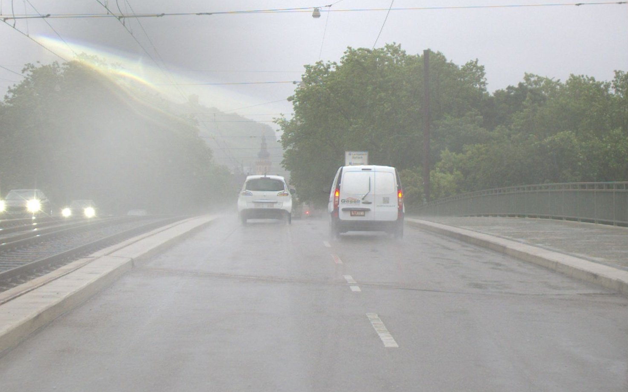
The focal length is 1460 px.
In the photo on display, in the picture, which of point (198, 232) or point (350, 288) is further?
point (198, 232)

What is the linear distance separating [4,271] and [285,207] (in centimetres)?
2561

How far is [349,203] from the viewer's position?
34.1 metres

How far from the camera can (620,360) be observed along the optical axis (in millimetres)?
12112

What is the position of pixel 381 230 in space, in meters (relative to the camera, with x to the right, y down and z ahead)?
(1.57, 0.80, 34.28)

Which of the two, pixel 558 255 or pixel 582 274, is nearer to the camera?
pixel 582 274

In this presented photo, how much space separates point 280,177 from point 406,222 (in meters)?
14.0

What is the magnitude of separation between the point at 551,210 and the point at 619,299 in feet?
111

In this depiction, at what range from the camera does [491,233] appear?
3486 centimetres

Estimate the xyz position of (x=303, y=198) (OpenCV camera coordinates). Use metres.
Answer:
(-0.34, 0.08, 47.98)

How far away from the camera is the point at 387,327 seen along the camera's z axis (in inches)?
566

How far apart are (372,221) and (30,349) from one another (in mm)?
21870

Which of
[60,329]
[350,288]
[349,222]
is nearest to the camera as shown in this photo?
[60,329]

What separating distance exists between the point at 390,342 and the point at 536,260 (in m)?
13.2

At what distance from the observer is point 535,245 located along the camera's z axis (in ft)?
92.5

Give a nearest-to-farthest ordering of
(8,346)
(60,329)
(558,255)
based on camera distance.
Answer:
(8,346) < (60,329) < (558,255)

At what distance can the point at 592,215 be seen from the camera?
44.2 meters

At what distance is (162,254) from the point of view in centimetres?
2493

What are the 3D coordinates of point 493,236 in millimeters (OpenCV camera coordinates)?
(3979, 905, 32555)

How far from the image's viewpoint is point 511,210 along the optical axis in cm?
6104

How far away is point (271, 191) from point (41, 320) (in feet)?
112

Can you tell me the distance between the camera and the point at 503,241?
30601 millimetres

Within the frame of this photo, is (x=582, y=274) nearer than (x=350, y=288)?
No
